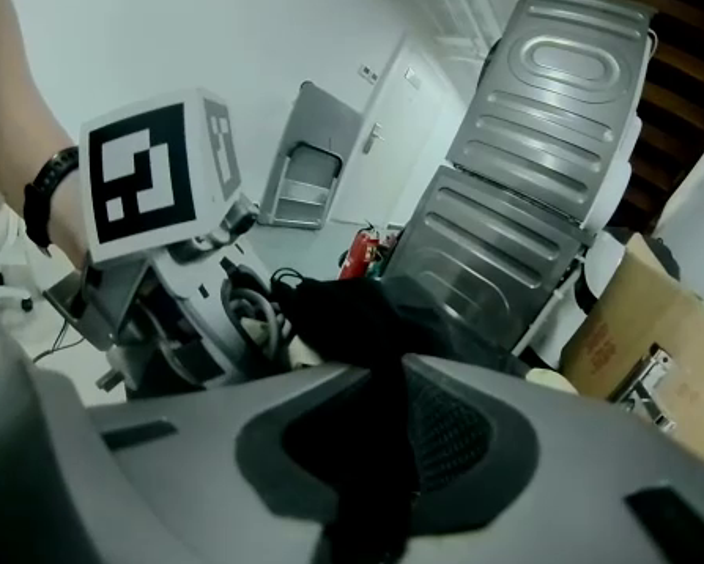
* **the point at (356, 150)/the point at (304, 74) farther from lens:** The point at (356, 150).
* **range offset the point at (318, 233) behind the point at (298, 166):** 0.5 m.
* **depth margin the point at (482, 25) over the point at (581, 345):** 0.6 m.
